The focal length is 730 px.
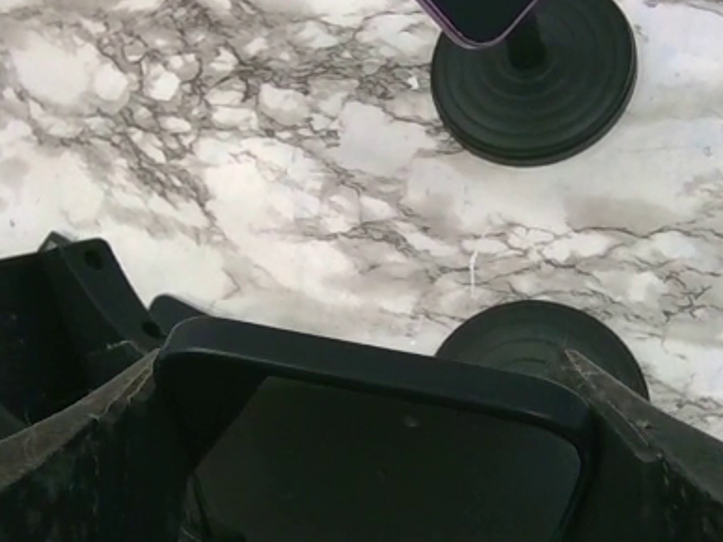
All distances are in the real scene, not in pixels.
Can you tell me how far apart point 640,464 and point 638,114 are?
32.9cm

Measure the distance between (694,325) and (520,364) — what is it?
0.086 m

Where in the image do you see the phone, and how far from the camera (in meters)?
(386, 522), 0.127 meters

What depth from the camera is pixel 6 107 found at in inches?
21.02

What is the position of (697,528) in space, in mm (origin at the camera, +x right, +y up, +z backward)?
(35, -26, -73)

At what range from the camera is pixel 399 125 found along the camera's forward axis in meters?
0.425

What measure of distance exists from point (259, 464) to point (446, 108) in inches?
12.33

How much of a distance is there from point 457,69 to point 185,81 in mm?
187

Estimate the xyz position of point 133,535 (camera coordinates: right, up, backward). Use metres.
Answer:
(-0.034, -0.040, -0.112)

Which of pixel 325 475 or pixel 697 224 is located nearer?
pixel 325 475

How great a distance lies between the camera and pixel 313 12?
1.523 ft

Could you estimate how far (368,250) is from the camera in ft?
1.357

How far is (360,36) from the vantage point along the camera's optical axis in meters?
0.449

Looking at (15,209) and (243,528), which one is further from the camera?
(15,209)

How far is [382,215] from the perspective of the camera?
0.415m

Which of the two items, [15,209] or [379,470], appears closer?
[379,470]

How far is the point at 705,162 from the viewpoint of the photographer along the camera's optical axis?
1.189 feet

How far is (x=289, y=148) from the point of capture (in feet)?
1.464
